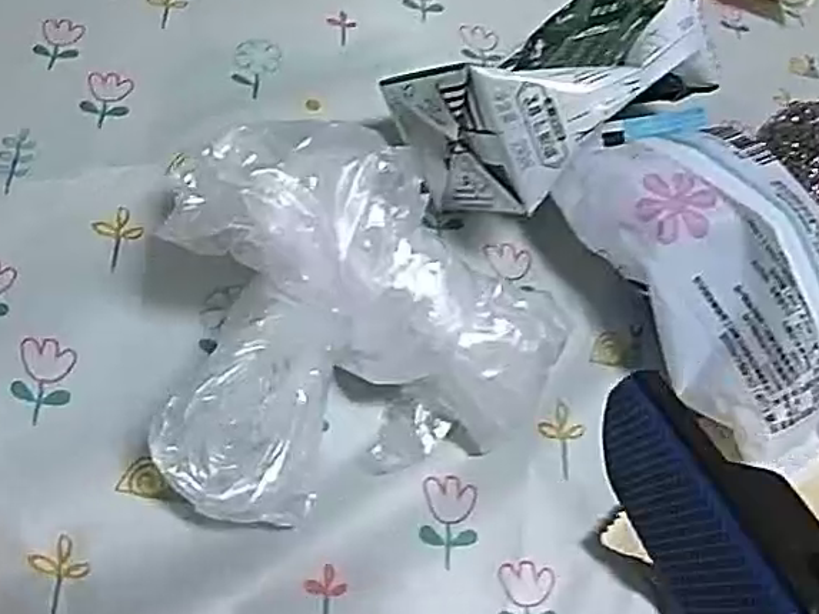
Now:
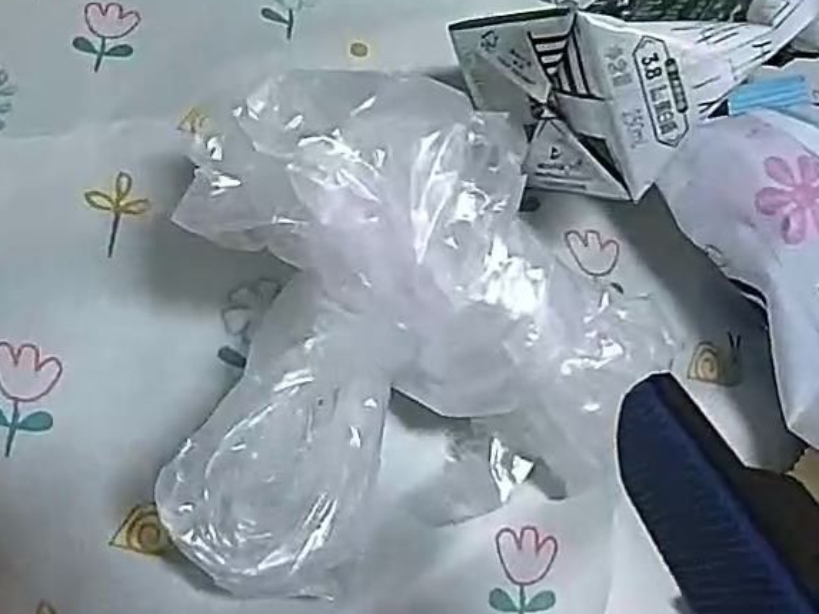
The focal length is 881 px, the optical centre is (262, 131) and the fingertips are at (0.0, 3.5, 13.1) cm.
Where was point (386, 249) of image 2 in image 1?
[321, 253]
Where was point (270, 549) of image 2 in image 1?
[236, 478]
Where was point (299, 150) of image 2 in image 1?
[252, 179]
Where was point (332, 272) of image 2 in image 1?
[279, 271]
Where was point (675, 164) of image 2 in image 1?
[566, 184]
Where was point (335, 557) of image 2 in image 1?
[289, 491]
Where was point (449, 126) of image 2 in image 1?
[365, 156]
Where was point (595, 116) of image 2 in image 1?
[492, 147]
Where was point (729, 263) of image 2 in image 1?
[619, 264]
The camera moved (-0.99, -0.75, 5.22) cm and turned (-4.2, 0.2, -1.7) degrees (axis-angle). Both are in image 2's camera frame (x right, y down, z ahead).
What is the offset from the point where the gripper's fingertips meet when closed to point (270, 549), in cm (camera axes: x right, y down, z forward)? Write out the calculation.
In image 1: (236, 478)
Lens distortion: noticeable, but triangulation still works here
Without the rotation = (236, 478) rotated by (4.2, -0.2, 1.7) degrees = (225, 404)
Parallax in y = 404 - 549 = -145 px
Pixels from centre = 404 - 131 = 273 px
Depth = (focal length * move down - pixels from centre * move ahead) / parallax = (881 * (-0.75) - 273 * 5.22) / (-145) = (-660.75 - 1425.06) / (-145) = -2085.81 / (-145) = 14.4 cm
Right of the camera ≈ 0.2 cm
Down from the camera ≈ 7.4 cm
From the fingertips = (right, down, depth) - fingertips = (0.2, 7.4, 14.4) - (0.0, 3.5, 13.1) = (0.2, 3.9, 1.3) cm
Between the fingers? no
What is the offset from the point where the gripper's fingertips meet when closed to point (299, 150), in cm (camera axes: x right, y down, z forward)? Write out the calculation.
In image 1: (252, 179)
Lens distortion: small
Without the rotation = (252, 179) rotated by (4.2, -0.2, 1.7) degrees = (248, 114)
Parallax in x = 248 - 299 = -51 px
Pixels from centre = 248 - 262 = -14 px
Depth = (focal length * move right - pixels from centre * move ahead) / parallax = (881 * (-0.99) - (-14) * 5.22) / (-51) = (-872.19 - (-73.08)) / (-51) = -799.11 / (-51) = 15.7 cm
Right of the camera = (x - centre x) * depth / focal length = (299 - 262) * 15.7 / 881 = 0.7 cm
Down from the camera = (y - centre y) * depth / focal length = (150 - 131) * 15.7 / 881 = 0.3 cm
From the fingertips = (right, down, depth) - fingertips = (0.7, 0.3, 15.7) - (0.0, 3.5, 13.1) = (0.7, -3.2, 2.6) cm
Between the fingers? no
